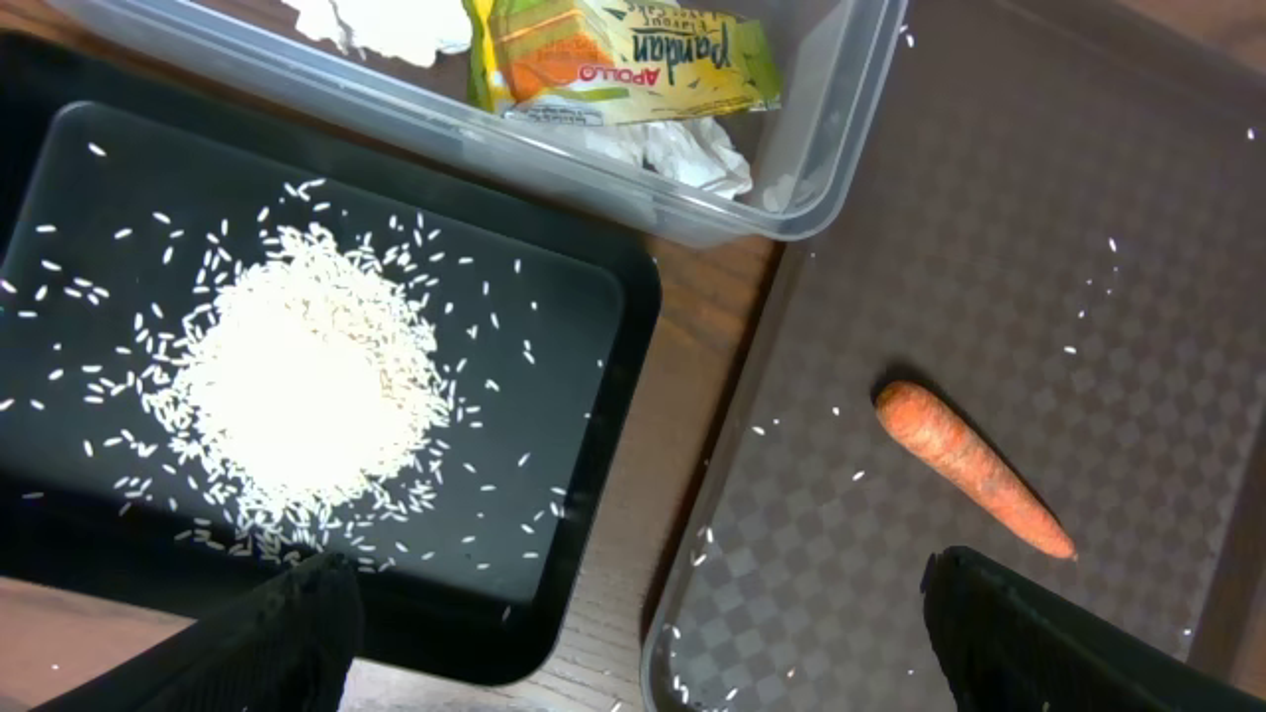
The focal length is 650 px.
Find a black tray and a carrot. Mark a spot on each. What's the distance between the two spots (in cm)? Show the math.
Black tray: pixel (463, 622), depth ≈ 28.4 cm
Carrot: pixel (924, 426), depth ≈ 29.0 cm
Gap in the image plane ≈ 22.5 cm
Depth gap = 29.0 - 28.4 = 0.6 cm
Distance = √(gap in the image plane² + depth gap²) = √(22.5² + 0.6²) = 22.5 cm
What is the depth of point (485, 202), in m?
0.277
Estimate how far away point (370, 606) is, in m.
0.276
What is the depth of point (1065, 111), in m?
0.326
